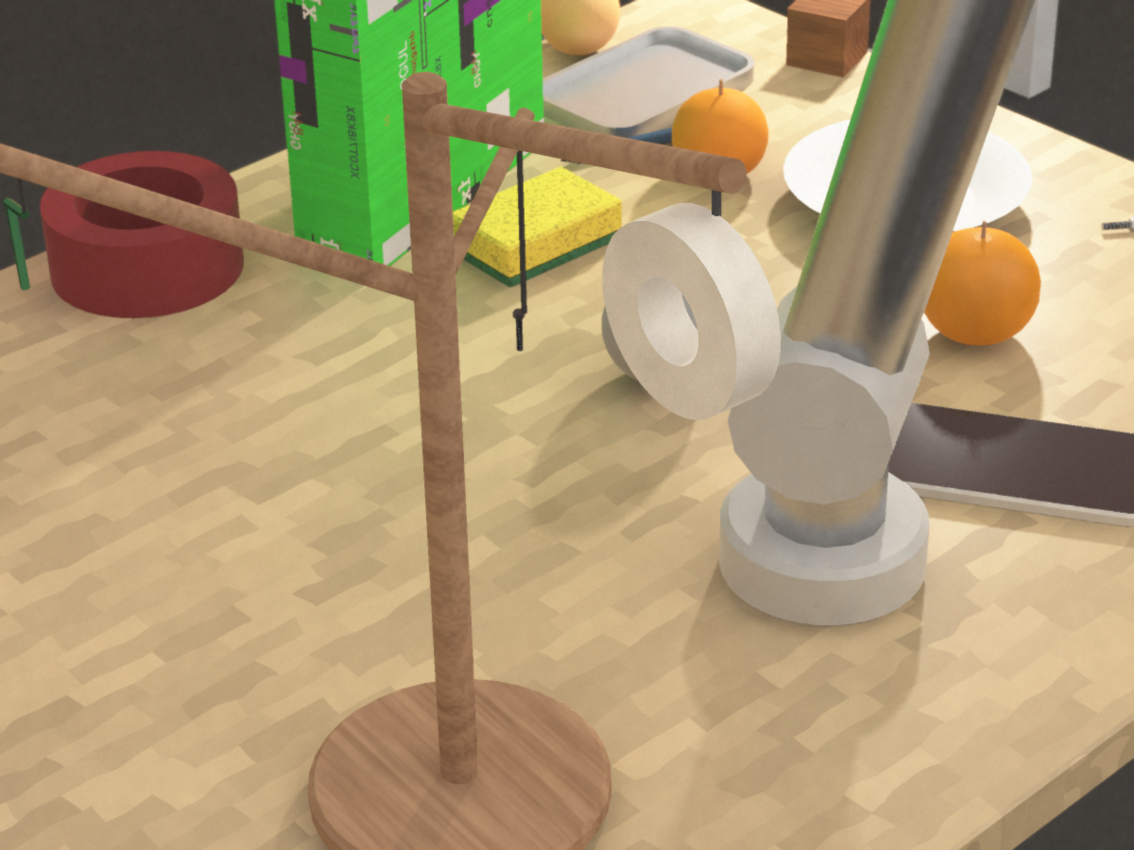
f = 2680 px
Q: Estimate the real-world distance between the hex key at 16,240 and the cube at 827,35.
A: Approx. 0.86 meters
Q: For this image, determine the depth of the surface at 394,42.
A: Approx. 1.53 meters
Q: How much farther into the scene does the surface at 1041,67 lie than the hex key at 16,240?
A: Approx. 2.69 meters
